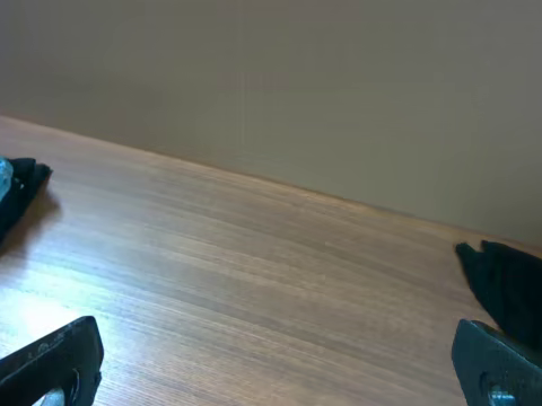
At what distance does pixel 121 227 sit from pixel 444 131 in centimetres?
46.7

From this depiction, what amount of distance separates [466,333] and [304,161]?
467 millimetres

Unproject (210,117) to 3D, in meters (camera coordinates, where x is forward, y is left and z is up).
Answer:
(0.529, 0.086, 0.122)

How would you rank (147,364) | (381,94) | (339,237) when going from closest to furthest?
(381,94) < (147,364) < (339,237)

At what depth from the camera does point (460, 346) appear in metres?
0.091

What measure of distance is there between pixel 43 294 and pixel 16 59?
0.348 m

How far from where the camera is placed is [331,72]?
410mm

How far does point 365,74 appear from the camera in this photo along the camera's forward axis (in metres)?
0.399

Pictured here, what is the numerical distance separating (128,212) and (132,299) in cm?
14.3

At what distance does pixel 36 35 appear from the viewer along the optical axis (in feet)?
1.638

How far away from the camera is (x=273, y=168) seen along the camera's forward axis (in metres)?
0.580

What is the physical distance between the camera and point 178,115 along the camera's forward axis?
0.547 metres

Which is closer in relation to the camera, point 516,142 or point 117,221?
point 516,142

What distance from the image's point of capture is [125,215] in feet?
1.870

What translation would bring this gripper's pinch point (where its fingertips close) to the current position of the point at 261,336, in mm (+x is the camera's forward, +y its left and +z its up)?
(373, 15, -136)

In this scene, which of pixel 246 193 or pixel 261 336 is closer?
pixel 261 336

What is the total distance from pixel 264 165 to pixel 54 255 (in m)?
0.331

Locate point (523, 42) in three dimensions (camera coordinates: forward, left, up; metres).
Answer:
(0.321, -0.230, 0.147)

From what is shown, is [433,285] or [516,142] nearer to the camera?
[516,142]

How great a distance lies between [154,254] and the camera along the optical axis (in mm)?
533

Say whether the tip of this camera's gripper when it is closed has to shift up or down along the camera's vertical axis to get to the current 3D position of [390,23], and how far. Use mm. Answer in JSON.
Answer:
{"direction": "up", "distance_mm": 207}

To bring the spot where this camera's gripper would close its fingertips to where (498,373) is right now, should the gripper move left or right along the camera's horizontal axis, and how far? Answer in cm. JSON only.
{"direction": "right", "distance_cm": 4.5}

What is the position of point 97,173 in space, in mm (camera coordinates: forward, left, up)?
(616, 286, 50)

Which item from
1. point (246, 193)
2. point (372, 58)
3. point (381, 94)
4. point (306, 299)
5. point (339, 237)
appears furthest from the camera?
point (246, 193)

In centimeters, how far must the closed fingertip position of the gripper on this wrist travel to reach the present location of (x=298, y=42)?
36.2

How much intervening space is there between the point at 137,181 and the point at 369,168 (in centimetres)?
37.1

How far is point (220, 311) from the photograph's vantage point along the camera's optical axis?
1.593 ft
